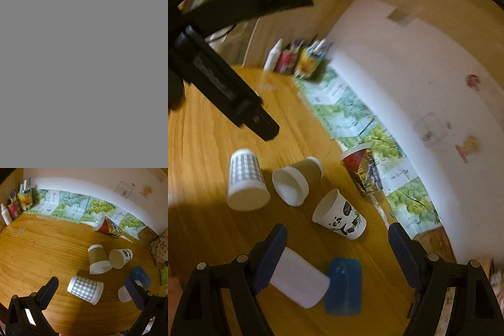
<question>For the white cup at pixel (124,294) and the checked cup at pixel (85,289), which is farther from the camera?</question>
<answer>The white cup.</answer>
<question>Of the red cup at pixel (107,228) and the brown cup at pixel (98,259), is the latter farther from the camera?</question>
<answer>Nope.</answer>
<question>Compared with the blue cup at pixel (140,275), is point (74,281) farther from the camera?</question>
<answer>Nope.</answer>
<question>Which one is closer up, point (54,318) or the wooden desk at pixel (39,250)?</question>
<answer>Point (54,318).</answer>
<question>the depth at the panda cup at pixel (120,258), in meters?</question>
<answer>Approximately 0.249 m.</answer>
